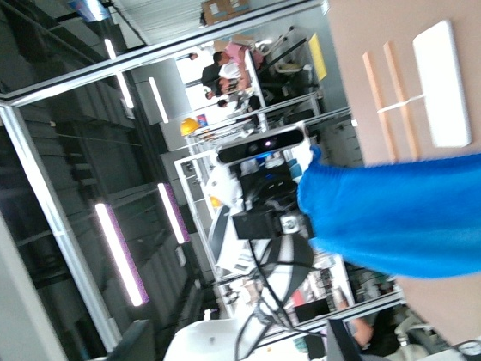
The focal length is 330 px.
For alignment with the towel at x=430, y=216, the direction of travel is right.
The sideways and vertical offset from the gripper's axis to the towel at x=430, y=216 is 14.1 centimetres right and 4.3 centimetres up.
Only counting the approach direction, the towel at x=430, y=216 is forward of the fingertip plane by 9.2 centimetres.
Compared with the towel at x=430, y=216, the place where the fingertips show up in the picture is lower.
